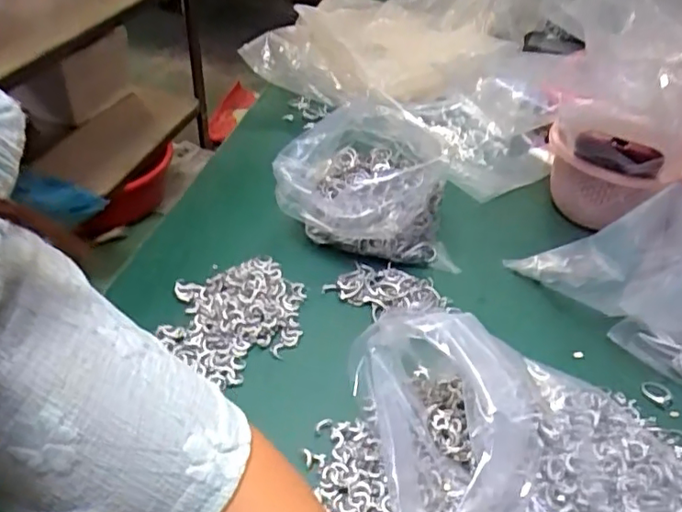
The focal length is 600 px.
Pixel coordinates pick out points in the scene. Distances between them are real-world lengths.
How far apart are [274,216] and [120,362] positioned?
0.491m

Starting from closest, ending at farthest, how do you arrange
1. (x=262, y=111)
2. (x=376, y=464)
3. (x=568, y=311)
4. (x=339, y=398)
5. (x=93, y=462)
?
(x=93, y=462)
(x=376, y=464)
(x=339, y=398)
(x=568, y=311)
(x=262, y=111)

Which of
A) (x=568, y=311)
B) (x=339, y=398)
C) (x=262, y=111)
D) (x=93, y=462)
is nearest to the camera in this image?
(x=93, y=462)

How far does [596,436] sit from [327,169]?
0.376 m

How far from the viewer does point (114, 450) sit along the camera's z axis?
208mm

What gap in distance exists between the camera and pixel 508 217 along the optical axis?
2.137 feet

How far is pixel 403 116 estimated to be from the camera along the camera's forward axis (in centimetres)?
57.0

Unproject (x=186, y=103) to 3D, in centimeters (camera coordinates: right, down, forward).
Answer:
(-47.1, -46.8, 186.2)

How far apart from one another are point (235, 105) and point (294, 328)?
1.975 meters

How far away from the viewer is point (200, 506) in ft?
0.725

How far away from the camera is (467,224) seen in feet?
2.061

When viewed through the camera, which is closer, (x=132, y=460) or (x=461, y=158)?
(x=132, y=460)

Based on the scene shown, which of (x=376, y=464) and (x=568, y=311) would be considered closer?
(x=376, y=464)

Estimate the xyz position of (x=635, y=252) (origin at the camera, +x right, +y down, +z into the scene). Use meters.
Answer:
(0.281, -0.003, 0.560)

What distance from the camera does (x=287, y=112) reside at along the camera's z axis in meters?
0.812

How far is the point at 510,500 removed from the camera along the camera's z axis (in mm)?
301

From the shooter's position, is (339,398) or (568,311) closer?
(339,398)

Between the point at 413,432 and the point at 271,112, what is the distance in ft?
1.747

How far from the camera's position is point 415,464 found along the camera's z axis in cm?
39.5

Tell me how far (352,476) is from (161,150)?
1.753 meters

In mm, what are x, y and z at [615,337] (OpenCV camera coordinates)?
(243, 72, 519)

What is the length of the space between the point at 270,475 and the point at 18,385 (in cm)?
10.7

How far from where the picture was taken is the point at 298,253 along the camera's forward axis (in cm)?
72.3
